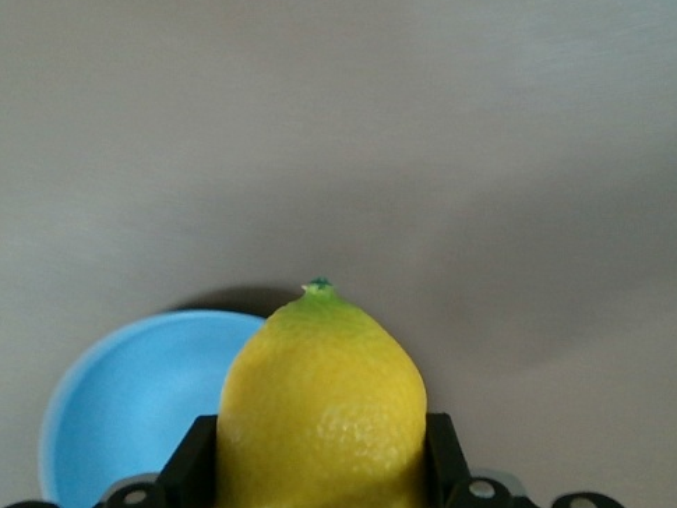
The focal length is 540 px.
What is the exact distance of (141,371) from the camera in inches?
11.01

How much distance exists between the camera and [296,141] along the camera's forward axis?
0.256 metres

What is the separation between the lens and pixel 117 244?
283 mm

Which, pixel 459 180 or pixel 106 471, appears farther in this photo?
pixel 106 471

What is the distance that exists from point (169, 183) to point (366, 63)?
113 mm

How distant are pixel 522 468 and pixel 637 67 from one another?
20.2 cm

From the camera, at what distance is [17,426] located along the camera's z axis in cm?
32.1

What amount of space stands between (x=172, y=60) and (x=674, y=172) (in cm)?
23.6

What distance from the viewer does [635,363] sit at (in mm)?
257

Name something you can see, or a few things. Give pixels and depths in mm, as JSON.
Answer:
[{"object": "lemon", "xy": [323, 426], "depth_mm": 128}, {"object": "blue plate", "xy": [119, 411], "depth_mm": 289}]

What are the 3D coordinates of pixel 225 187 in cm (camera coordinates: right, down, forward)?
(-5.5, -3.3, 26.7)

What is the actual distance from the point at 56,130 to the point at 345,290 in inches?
6.52

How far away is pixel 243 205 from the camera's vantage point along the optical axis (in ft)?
0.878

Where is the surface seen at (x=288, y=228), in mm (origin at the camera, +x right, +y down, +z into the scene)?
(-24, -13, 267)

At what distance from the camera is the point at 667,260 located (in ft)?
0.796

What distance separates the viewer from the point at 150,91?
261 mm

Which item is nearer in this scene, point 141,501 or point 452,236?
point 141,501

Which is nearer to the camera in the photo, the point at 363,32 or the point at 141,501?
the point at 141,501
